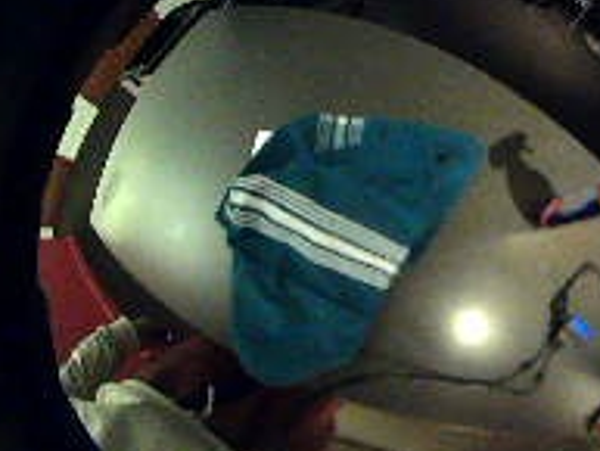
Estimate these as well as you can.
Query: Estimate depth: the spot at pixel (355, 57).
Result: roughly 17.3in
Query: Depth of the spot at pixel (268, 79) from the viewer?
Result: roughly 19.3in
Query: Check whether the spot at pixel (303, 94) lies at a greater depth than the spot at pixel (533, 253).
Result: yes
